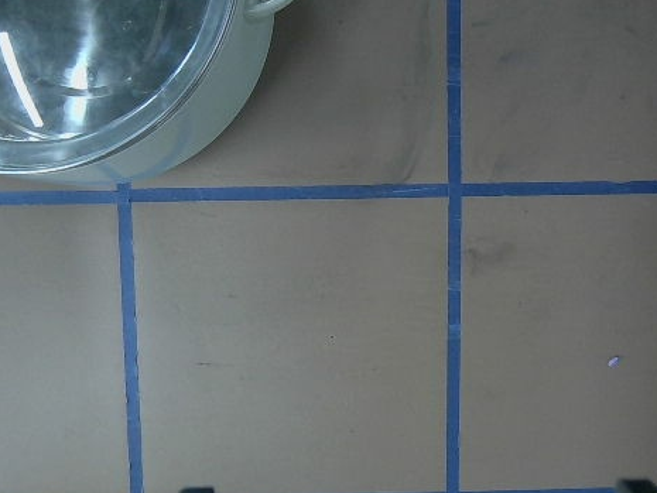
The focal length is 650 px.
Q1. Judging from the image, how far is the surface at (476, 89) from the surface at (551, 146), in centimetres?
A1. 6.9

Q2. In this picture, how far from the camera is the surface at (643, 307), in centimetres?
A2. 48.1

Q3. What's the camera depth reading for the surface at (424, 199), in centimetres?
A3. 47.9

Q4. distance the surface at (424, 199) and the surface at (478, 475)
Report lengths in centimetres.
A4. 21.8

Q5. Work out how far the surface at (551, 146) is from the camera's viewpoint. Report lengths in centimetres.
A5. 47.2

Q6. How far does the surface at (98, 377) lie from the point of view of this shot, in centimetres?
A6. 50.3

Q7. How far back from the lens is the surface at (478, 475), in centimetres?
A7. 49.9

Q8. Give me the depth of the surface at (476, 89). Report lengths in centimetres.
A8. 47.0

